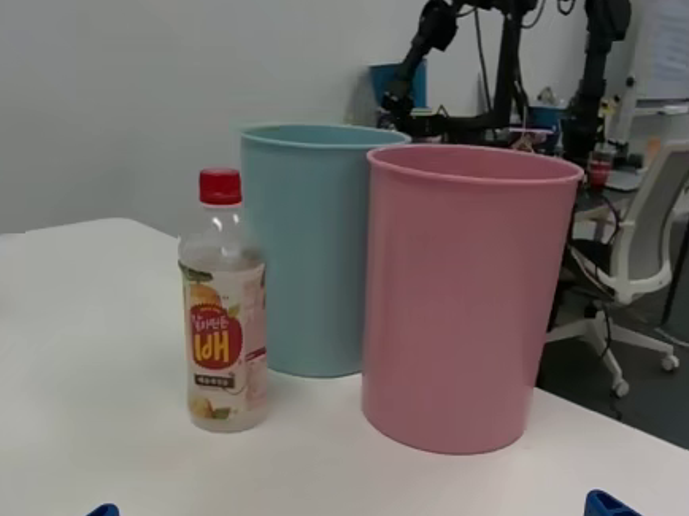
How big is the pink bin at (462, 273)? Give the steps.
Actual size: about 26.8 cm
Edge pixels: (458, 453), (476, 147)
Size in the image = sqrt((476 - 458)^2 + (453 - 147)^2) = 307 px
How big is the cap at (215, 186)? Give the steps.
Actual size: about 2.9 cm
Edge pixels: (200, 186), (240, 186)
Size in the image = 240 - 200 = 40 px
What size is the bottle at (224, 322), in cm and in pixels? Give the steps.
Actual size: about 20.8 cm
Edge pixels: (215, 171), (232, 430)
Size in the image = sqrt((232 - 215)^2 + (430 - 171)^2) = 260 px
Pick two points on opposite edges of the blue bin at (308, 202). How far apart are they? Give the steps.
Actual size: about 26.6 cm
Edge pixels: (325, 126), (325, 375)
Size in the image = 375 - 126 = 249 px
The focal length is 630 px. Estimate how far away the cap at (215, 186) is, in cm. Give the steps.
Depth = focal length * actual size / size in the image = 630 * 2.9 / 40 = 45.7 cm
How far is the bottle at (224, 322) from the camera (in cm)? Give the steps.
Depth = focal length * actual size / size in the image = 630 * 20.8 / 260 = 50.4 cm
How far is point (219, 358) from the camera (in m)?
0.491
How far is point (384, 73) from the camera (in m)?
2.042
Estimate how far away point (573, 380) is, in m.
2.437
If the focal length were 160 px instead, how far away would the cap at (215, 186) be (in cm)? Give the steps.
Depth = focal length * actual size / size in the image = 160 * 2.9 / 40 = 11.6 cm
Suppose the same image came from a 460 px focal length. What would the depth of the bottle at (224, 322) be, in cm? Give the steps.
Depth = focal length * actual size / size in the image = 460 * 20.8 / 260 = 36.8 cm
